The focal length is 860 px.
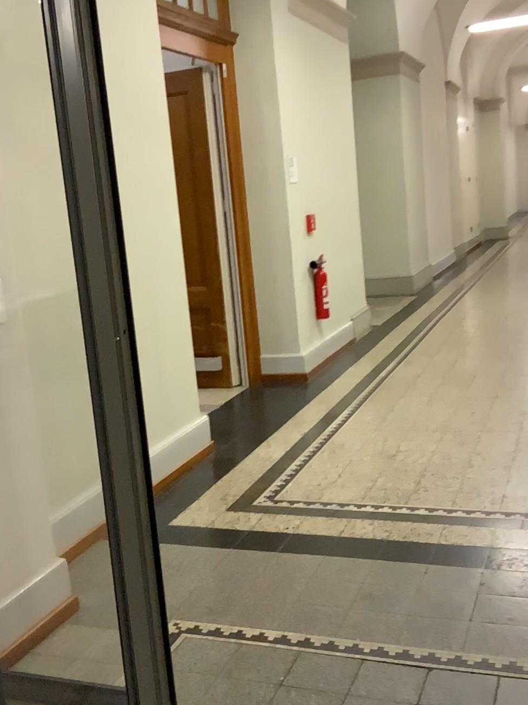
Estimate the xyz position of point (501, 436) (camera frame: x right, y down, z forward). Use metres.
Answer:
(1.28, 0.45, 4.71)

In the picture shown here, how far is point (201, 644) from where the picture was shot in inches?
111

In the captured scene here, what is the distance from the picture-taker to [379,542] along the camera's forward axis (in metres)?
3.52

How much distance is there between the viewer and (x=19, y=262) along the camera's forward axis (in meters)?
2.00

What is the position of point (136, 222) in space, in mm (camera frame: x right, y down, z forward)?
(-635, -650, 4280)

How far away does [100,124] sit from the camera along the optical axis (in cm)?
208

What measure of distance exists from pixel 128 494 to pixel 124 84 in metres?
2.62

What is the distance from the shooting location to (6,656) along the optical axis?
83.5 inches

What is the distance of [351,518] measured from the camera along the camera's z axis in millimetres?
3805

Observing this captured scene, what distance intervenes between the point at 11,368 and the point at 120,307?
32 centimetres

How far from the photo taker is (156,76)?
176 inches

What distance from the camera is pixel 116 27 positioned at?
13.8ft

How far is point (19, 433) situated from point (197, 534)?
1.81 meters

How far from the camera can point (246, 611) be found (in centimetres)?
303

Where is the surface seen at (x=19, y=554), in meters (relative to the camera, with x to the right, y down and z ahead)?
(-0.68, 0.56, 2.41)
